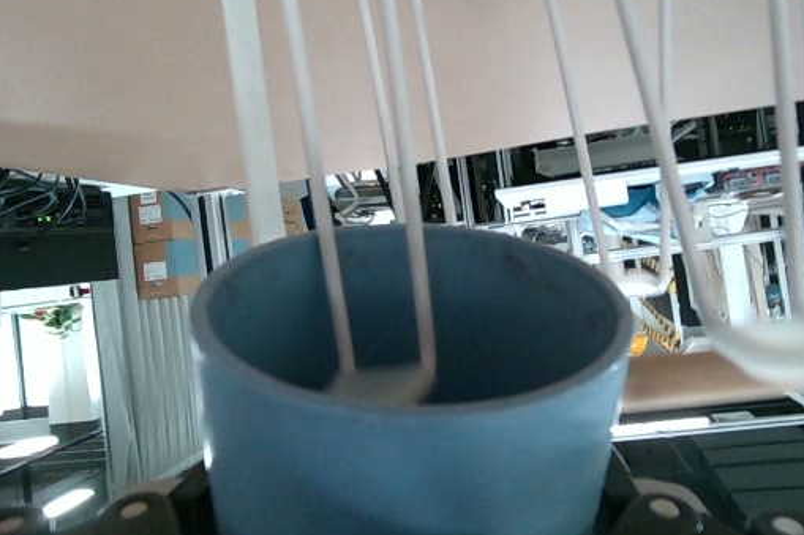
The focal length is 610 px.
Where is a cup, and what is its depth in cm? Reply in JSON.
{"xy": [405, 486], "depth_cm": 7.3}
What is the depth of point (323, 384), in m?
0.135
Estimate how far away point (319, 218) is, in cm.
13.2
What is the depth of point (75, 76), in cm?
35.4
